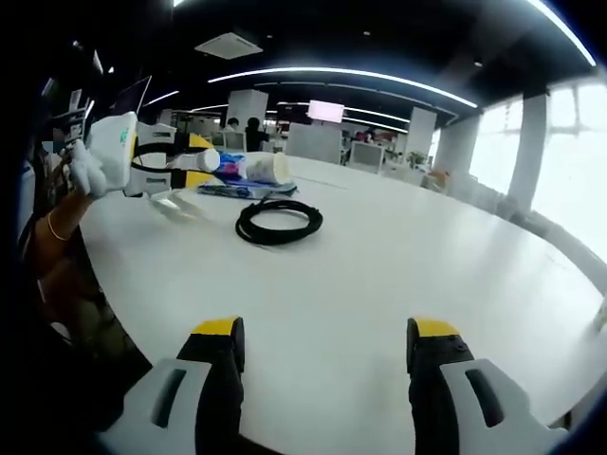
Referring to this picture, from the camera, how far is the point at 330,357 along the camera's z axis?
0.385 feet

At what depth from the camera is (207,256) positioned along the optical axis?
19.1 cm

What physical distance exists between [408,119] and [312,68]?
316.1 cm

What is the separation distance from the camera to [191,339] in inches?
2.83

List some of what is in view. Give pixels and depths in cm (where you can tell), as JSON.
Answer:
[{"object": "water bottle", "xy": [208, 160]}, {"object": "blue packet", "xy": [228, 191], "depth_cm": 35.6}, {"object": "coiled black cable", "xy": [278, 221]}]

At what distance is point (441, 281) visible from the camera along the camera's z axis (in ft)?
0.72

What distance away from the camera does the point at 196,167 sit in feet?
0.77

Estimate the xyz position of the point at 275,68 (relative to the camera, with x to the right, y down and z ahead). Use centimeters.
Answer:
(-108.1, -392.5, 356.1)

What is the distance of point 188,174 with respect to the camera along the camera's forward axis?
21.2 cm

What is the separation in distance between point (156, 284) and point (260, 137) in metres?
3.69

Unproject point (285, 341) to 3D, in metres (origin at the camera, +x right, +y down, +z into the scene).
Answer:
(-0.024, 0.076, 0.124)

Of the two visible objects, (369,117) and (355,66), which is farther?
(369,117)

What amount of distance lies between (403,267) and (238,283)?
192 mm

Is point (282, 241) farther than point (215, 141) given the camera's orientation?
No

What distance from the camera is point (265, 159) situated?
0.41 meters

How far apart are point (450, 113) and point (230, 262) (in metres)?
6.18

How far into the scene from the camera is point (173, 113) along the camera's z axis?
398.1cm

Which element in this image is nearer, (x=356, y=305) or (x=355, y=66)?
(x=356, y=305)
